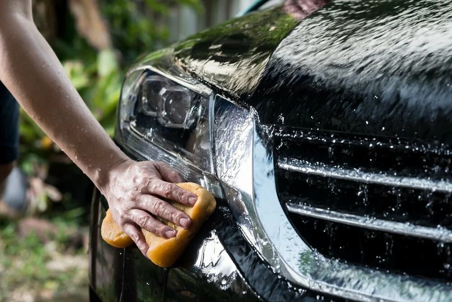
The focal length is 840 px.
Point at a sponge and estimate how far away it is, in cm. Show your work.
Pixel: (158, 243)
Endpoints: (114, 246), (216, 204)
Size in pixels = √((216 - 114)² + (246 - 204)²) = 110 px
True size ≈ 18.5 cm
Depth = focal length × true size / size in pixels = 840 × 18.5 / 110 = 141.3 cm
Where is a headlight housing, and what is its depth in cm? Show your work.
Pixel: (168, 123)
Endpoints: (128, 72), (222, 194)
Size in pixels = √((222 - 128)² + (194 - 72)²) = 154 px
True size ≈ 29.9 cm
Depth = focal length × true size / size in pixels = 840 × 29.9 / 154 = 163.1 cm
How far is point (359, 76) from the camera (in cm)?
136.4
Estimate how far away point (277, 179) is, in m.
1.396
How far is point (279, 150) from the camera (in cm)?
140.5
